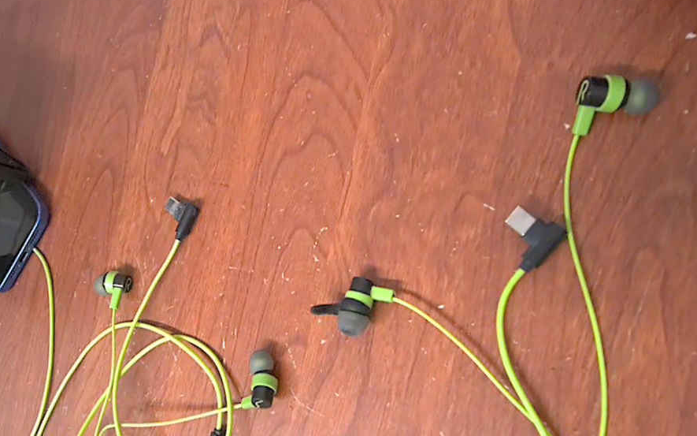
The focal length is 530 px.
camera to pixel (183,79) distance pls 0.304 meters.
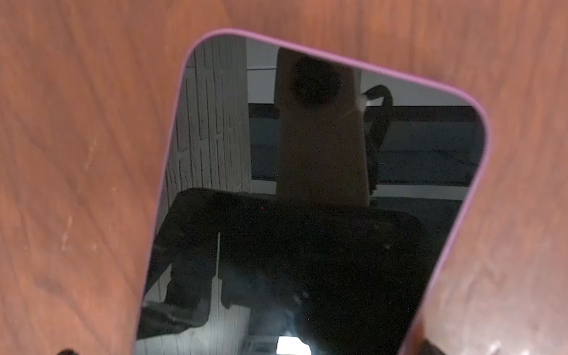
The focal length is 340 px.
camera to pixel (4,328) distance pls 0.116 meters.
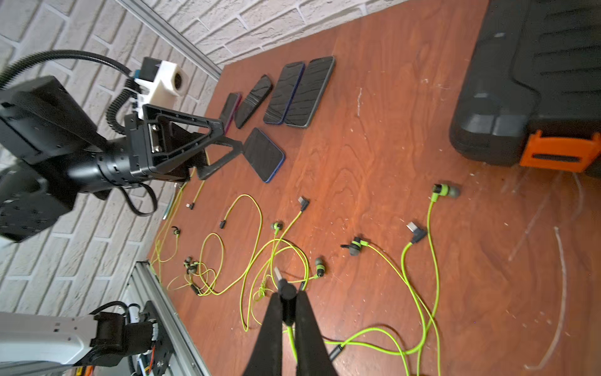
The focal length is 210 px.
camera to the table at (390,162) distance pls 0.292 meters.
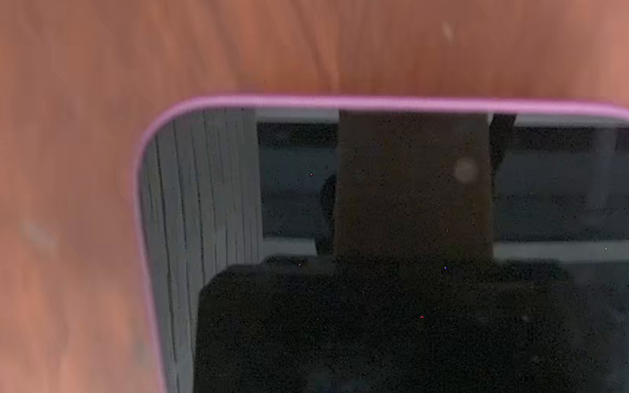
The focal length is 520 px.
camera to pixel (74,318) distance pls 0.117 meters.
